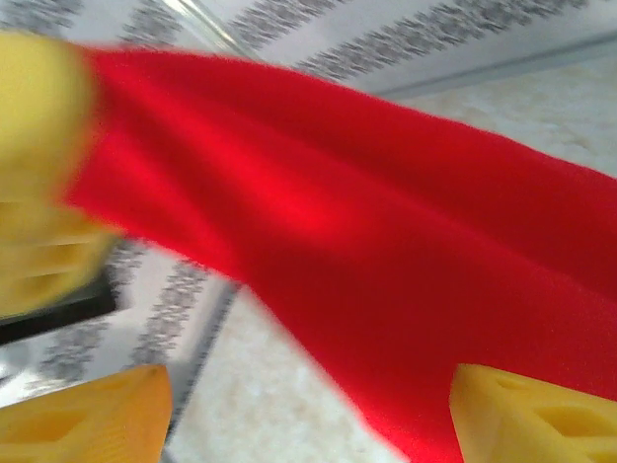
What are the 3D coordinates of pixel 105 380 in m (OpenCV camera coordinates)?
(-0.043, 0.031, 0.080)

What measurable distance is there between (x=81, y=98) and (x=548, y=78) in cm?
55.2

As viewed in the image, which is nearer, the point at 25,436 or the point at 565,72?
the point at 25,436

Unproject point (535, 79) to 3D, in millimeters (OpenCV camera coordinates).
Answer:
(285, -191, 485)

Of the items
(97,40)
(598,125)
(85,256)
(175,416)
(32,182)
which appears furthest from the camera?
(175,416)

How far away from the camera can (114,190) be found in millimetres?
80

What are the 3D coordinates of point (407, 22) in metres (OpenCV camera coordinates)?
(0.142, -0.302, 0.561)

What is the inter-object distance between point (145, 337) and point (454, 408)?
0.729 metres

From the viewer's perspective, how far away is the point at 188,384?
0.733m

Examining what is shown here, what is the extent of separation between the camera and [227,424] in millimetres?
601

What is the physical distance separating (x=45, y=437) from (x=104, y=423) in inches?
0.66

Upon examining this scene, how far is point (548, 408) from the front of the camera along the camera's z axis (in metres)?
0.070

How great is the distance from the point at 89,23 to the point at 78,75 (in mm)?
706

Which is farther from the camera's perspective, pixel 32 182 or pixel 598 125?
pixel 598 125

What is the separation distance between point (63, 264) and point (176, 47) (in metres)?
0.729

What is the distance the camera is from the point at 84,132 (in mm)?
65

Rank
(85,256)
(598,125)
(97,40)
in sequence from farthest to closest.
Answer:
(97,40) → (598,125) → (85,256)

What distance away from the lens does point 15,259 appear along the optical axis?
76 millimetres

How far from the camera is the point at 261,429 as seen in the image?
54.6cm

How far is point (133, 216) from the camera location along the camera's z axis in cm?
8.6

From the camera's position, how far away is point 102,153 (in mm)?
75

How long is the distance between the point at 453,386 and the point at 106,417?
0.075 m

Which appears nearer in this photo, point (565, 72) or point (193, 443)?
point (565, 72)
